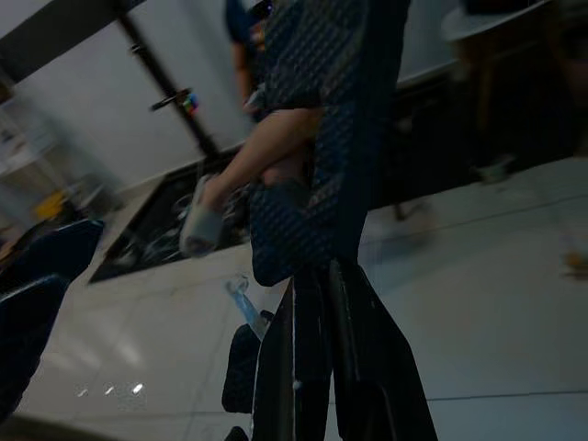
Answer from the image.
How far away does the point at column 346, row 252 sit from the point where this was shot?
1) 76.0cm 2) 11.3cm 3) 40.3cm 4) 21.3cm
2
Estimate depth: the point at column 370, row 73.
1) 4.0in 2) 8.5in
1
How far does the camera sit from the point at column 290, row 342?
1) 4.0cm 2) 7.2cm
2
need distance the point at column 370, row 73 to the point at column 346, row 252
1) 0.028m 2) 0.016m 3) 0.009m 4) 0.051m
4
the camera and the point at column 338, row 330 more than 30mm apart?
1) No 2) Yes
2
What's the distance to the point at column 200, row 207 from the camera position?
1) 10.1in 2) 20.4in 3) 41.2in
3
